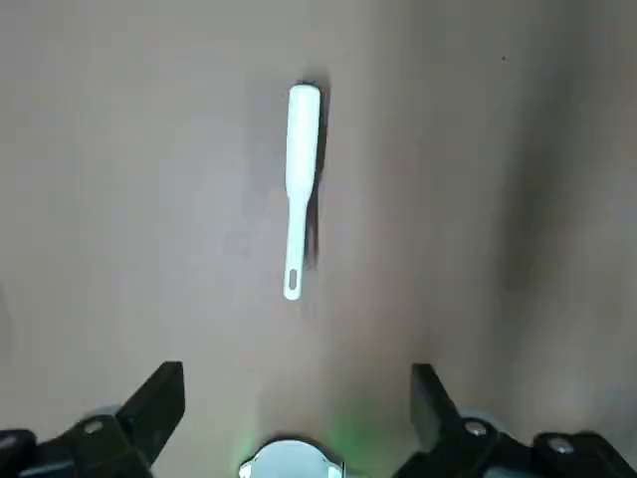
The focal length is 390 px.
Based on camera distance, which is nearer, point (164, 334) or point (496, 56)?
point (496, 56)

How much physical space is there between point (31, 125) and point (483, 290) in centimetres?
71.0

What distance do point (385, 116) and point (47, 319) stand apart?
627 mm

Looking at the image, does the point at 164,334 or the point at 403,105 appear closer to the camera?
the point at 403,105

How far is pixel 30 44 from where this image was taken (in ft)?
1.678

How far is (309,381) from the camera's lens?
0.660 metres

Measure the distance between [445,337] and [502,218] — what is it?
20.9 cm

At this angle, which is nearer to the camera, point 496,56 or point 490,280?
point 496,56

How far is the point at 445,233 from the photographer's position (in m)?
0.579

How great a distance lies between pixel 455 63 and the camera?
0.511 meters

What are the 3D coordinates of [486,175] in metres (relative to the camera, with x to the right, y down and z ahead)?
(0.239, -0.099, 0.554)

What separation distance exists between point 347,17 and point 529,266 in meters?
0.446

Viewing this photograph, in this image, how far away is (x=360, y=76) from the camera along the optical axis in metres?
0.517

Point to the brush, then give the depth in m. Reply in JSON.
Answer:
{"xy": [298, 189], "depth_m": 0.516}

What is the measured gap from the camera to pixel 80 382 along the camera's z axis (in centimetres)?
66.8

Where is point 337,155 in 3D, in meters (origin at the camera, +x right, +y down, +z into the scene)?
(0.025, -0.126, 0.548)

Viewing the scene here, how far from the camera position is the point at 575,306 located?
0.612 metres

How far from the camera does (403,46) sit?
50.6 centimetres
